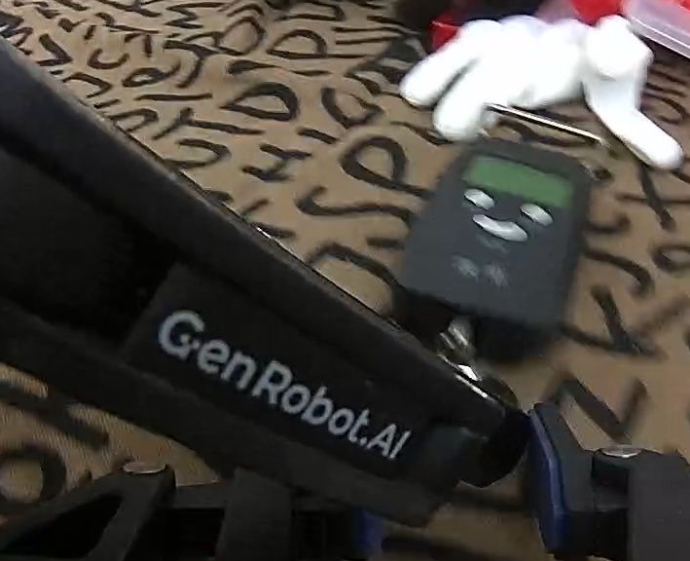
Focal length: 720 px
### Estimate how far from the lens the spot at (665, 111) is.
29.4 centimetres

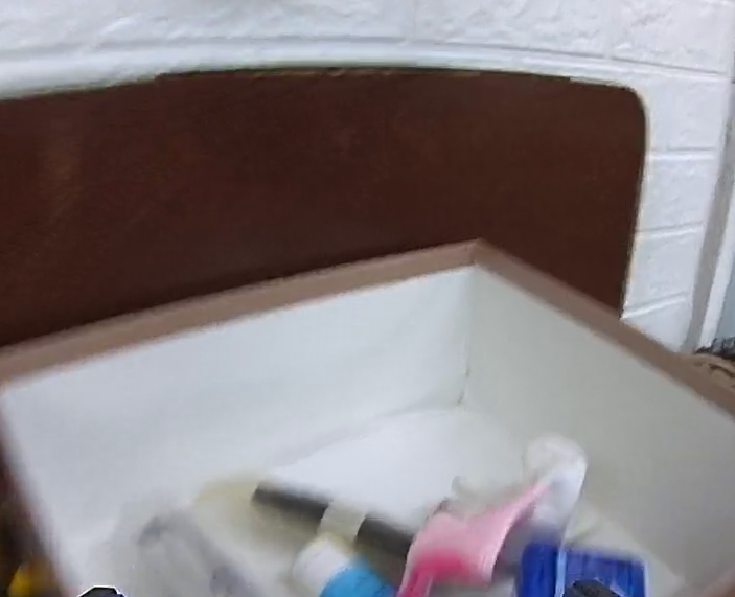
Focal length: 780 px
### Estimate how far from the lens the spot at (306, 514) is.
38.1 centimetres

